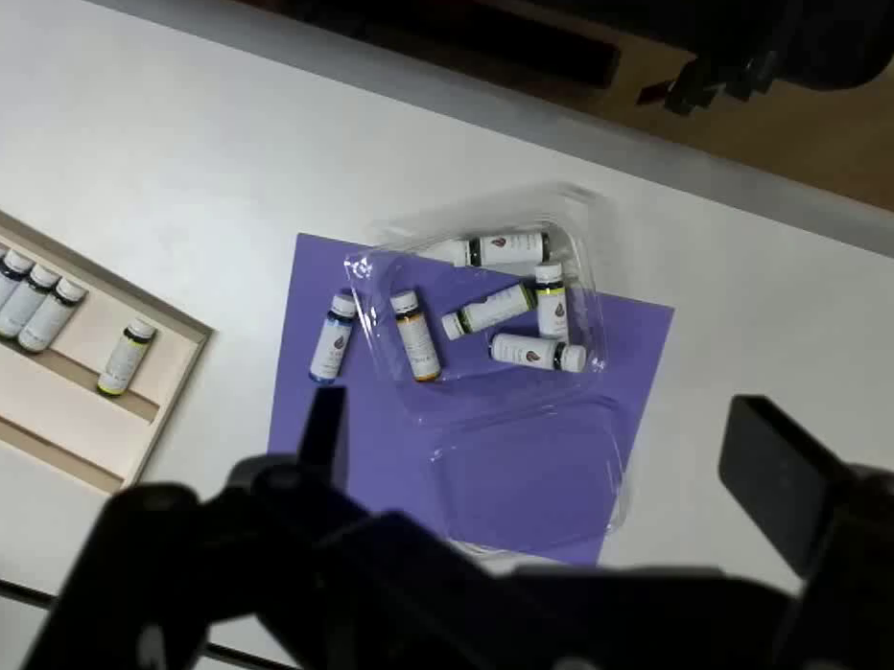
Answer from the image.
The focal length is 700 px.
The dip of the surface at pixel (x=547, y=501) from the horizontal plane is 1 degree.
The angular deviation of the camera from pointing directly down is 16 degrees.
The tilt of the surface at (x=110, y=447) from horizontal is 1 degree.
